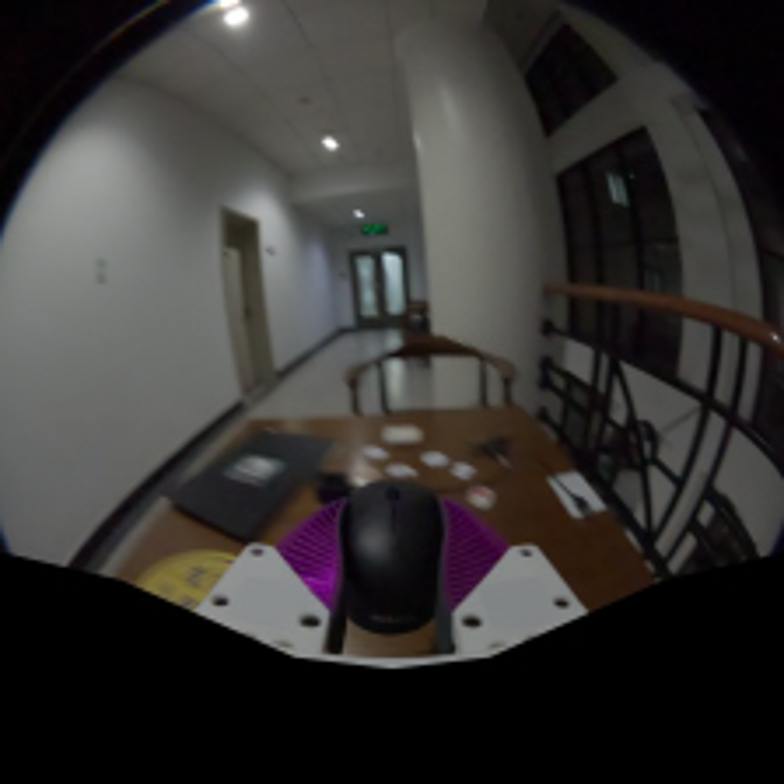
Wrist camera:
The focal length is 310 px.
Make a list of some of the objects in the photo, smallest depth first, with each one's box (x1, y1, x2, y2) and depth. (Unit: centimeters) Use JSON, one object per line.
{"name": "small white object", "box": [196, 546, 329, 654], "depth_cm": 7.1}
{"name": "small white object", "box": [452, 546, 584, 654], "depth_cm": 7.2}
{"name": "yellow disc", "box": [136, 550, 234, 609], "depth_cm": 25.8}
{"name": "small white object", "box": [550, 472, 606, 518], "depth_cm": 41.5}
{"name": "small white object", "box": [466, 486, 497, 511], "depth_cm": 41.9}
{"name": "black laptop", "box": [172, 430, 332, 542], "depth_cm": 43.1}
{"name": "small white object", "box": [452, 462, 476, 480], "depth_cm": 49.3}
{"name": "small white object", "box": [385, 462, 420, 480], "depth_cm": 50.9}
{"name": "small white object", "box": [420, 452, 448, 469], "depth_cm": 53.2}
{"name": "small white object", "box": [364, 444, 388, 462], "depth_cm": 57.2}
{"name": "small white object", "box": [382, 424, 424, 444], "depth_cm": 61.1}
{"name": "wooden chair", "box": [346, 336, 518, 413], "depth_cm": 137.8}

